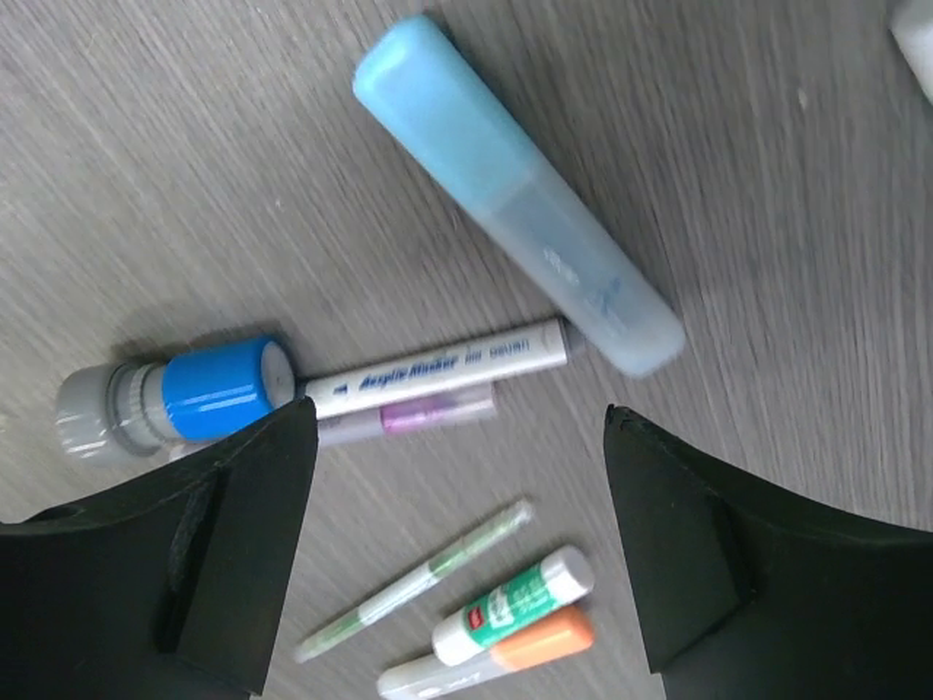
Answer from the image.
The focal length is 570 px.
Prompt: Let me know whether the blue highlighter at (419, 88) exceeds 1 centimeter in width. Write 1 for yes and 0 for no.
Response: 1

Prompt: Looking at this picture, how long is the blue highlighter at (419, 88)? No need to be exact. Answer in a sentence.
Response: A ruler laid along the blue highlighter at (419, 88) would read about 12 centimeters.

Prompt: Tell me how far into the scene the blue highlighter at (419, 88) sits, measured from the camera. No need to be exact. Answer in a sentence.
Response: The range from the camera to the blue highlighter at (419, 88) is 13 centimeters.

